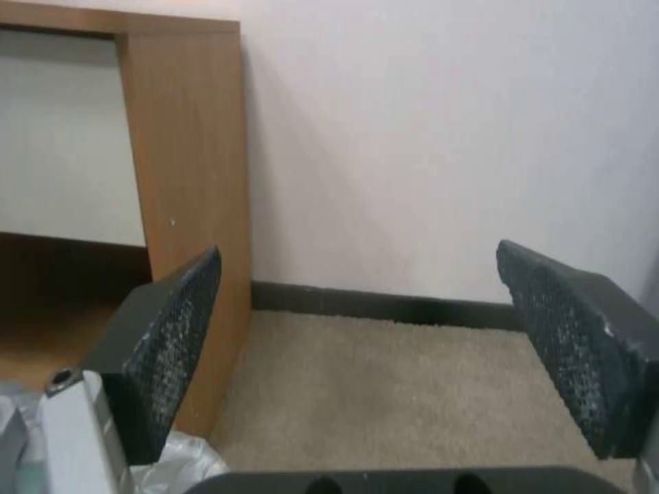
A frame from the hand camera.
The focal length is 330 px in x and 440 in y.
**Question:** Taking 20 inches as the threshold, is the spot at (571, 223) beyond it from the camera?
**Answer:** yes

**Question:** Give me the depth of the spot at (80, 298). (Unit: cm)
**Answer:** Roughly 63.4 centimetres from the viewpoint.

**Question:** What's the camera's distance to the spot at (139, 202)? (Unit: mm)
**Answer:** Somewhere near 333 millimetres.

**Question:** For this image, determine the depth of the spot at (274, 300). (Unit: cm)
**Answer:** Looks like 75.0 centimetres.

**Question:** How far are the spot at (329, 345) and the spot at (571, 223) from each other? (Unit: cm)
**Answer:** About 53.2 centimetres.

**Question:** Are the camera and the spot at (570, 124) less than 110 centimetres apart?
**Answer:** yes

